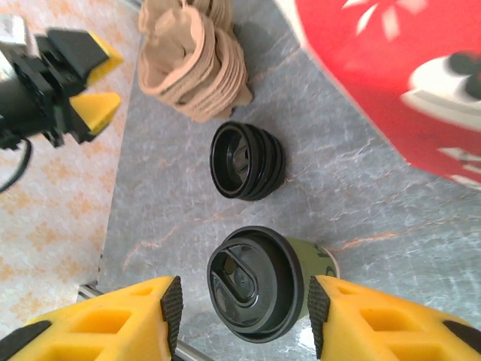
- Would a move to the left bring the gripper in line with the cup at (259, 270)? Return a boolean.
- False
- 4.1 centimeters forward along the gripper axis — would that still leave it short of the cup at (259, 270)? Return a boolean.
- True
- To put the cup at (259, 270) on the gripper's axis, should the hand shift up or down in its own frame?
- Down
